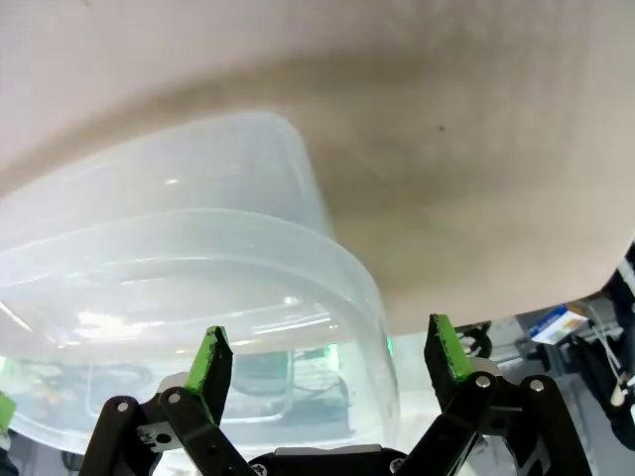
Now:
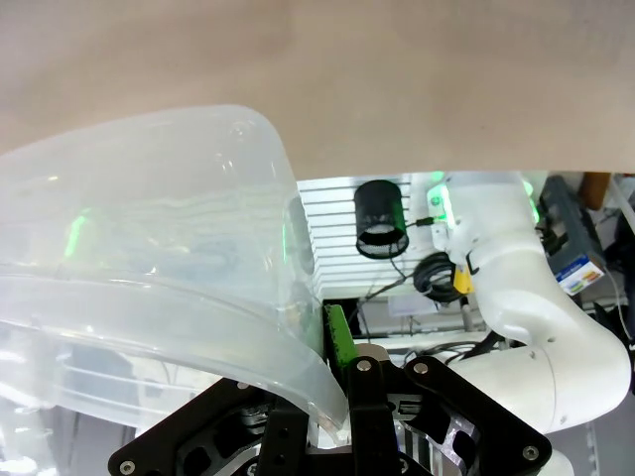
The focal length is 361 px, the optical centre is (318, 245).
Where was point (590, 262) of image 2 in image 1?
[569, 311]
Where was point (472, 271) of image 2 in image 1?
hidden
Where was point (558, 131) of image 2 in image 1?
[423, 297]
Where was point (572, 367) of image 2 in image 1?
out of view
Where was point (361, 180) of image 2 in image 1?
hidden
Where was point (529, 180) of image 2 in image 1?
hidden
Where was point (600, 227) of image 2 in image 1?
hidden
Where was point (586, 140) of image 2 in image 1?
[482, 294]
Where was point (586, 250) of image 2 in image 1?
hidden
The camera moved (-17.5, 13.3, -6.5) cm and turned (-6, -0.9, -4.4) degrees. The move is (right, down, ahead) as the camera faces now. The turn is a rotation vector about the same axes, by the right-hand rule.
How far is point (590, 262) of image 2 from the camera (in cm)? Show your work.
Match in image 1: (569, 311)
Lens distortion: too large to triangulate
Depth by eye: about 118.4 cm
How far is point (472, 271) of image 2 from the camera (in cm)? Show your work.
Match in image 1: hidden, so can't triangulate
Depth by eye: about 43.9 cm
